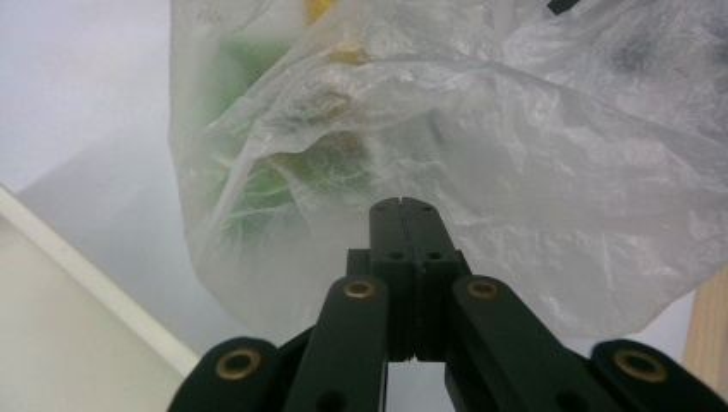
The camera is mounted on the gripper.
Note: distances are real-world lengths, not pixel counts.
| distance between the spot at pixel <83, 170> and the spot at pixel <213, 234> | 3.0 inches |
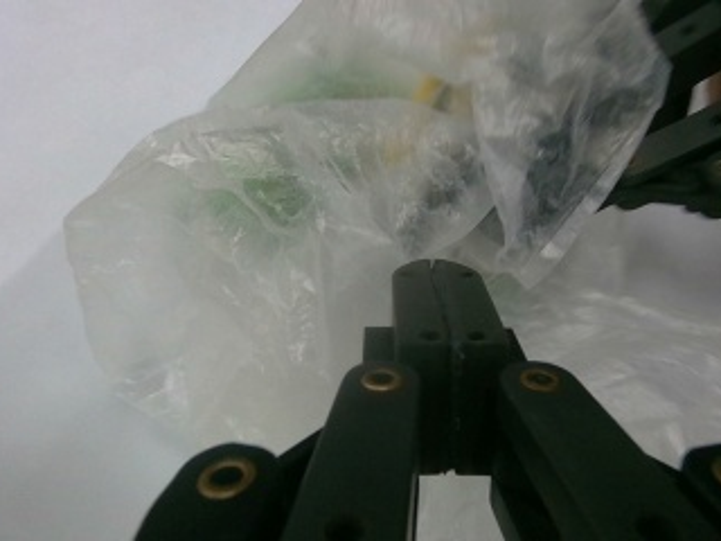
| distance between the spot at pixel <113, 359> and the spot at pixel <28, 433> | 1.4 inches |
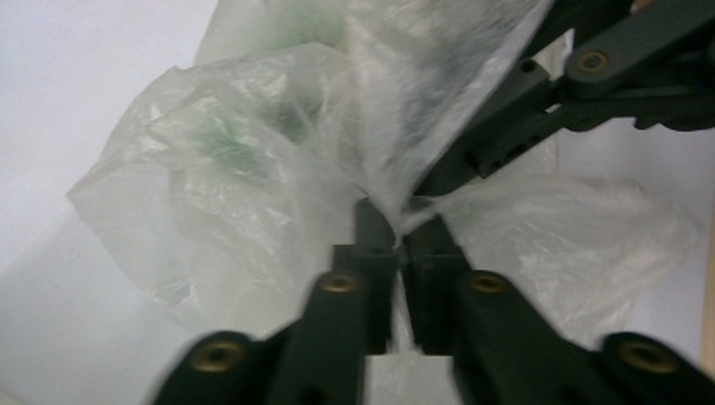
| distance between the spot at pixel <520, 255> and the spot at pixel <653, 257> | 3.0 inches |
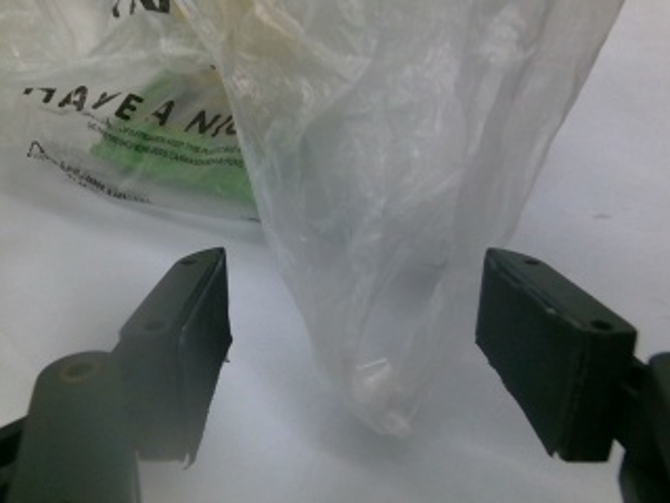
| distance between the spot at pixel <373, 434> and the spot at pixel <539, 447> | 2.1 inches |
